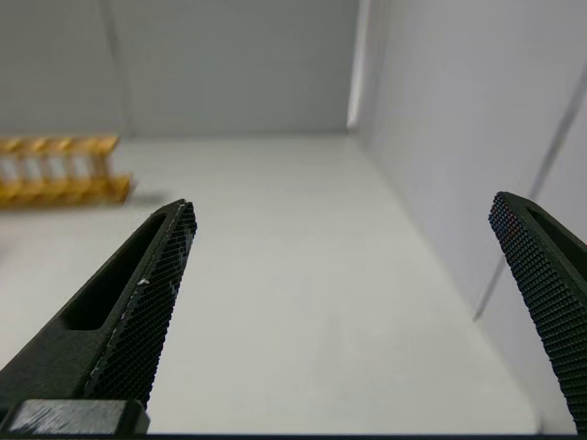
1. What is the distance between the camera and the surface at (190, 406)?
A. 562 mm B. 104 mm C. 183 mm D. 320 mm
D
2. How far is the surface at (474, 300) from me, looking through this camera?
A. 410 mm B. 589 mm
A
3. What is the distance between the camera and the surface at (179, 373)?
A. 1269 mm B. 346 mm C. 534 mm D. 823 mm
B
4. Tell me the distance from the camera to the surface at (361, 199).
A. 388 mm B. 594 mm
B
